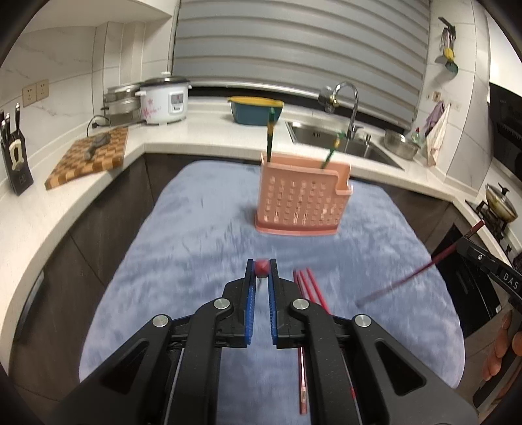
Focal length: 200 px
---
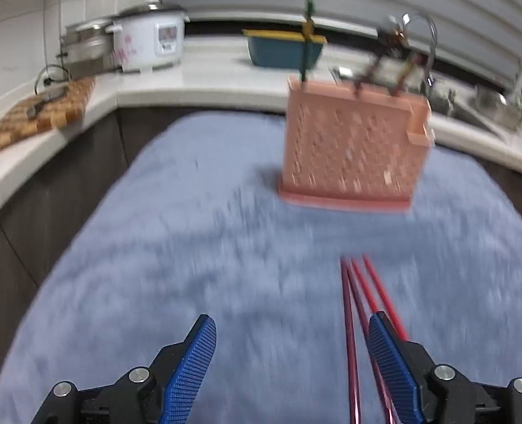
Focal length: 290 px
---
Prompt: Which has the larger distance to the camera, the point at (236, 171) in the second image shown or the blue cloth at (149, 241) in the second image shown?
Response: point at (236, 171) in the second image shown

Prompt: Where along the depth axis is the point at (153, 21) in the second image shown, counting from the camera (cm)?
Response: 68.7

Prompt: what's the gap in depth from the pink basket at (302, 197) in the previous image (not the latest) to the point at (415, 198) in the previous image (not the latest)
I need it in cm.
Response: 38.9

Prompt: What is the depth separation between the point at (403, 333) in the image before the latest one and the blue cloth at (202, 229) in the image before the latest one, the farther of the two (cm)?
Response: 15.6

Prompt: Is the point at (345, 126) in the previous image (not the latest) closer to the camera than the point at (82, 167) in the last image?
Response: nope

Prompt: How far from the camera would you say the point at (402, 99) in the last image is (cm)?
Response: 32.0

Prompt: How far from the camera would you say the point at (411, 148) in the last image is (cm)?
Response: 30.3

